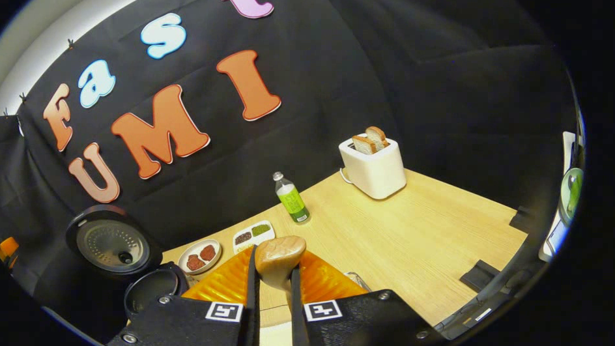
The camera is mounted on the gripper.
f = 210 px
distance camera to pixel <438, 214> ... 43.1 cm
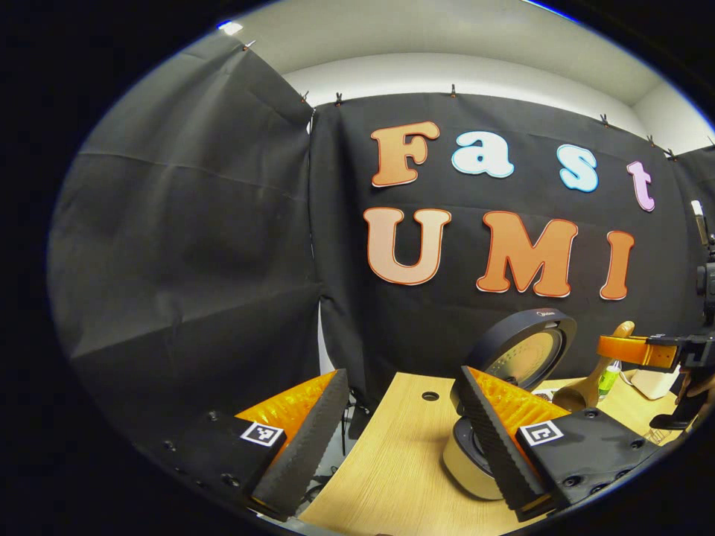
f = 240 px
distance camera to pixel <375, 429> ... 48.8 cm
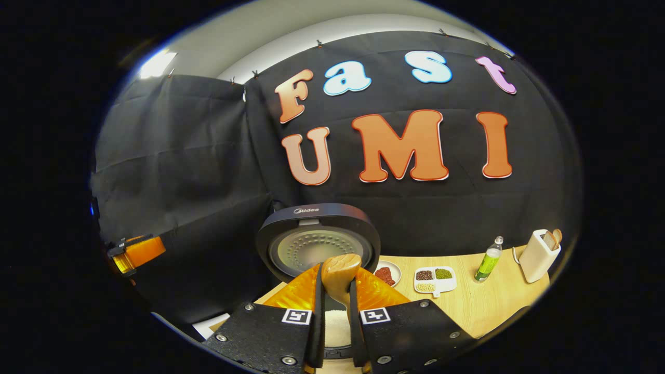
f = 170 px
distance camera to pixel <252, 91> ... 87.0 cm
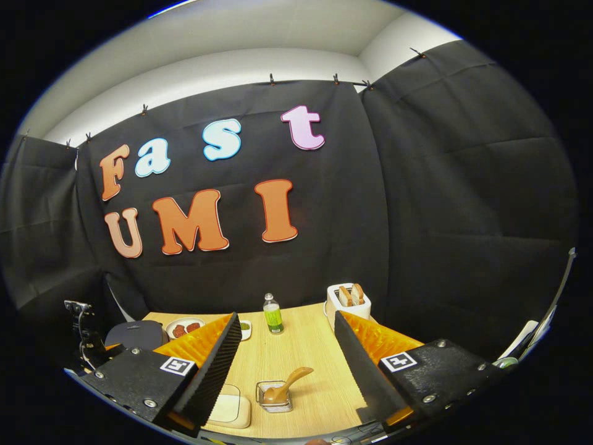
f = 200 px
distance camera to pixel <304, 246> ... 90.3 cm
